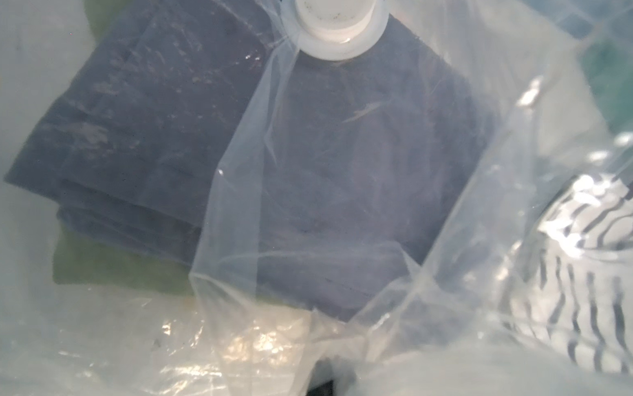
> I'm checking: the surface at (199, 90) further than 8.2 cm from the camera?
yep
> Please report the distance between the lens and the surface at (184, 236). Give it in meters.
about 0.145 m
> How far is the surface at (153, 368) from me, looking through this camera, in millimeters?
about 139 mm
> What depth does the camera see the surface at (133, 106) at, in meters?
about 0.146 m
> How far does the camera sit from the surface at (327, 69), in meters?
about 0.161 m
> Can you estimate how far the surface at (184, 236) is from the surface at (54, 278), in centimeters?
about 5.6 cm
